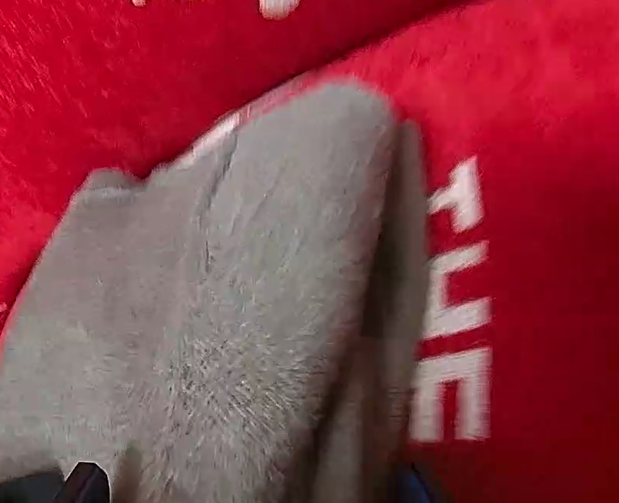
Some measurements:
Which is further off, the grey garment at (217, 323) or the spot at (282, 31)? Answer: spot at (282, 31)
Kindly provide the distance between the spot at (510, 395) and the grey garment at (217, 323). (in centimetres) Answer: 8.3
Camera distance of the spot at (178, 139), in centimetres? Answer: 32.4
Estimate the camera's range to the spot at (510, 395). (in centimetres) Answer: 11.3
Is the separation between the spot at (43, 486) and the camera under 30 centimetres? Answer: Yes.
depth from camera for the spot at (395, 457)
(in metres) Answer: 0.120
